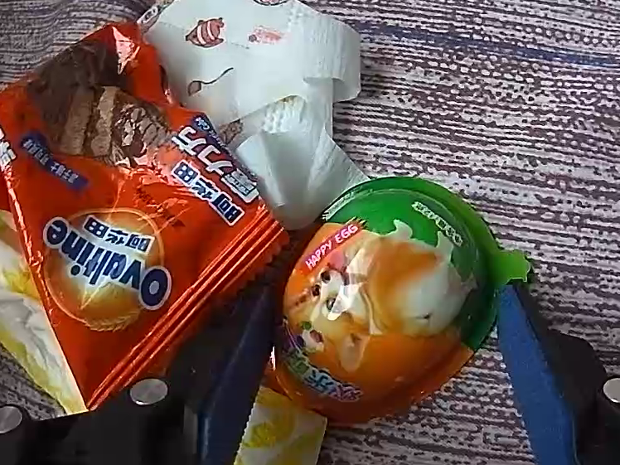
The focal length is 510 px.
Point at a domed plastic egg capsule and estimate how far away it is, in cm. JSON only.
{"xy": [386, 295], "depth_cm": 10.6}
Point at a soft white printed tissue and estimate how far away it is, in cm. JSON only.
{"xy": [261, 78], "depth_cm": 14.5}
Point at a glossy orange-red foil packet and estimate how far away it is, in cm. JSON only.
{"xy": [120, 230], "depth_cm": 10.7}
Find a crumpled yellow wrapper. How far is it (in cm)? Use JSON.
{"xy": [4, 288], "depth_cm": 10.9}
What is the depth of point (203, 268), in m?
0.11
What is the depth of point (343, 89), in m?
0.14
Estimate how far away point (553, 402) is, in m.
0.07
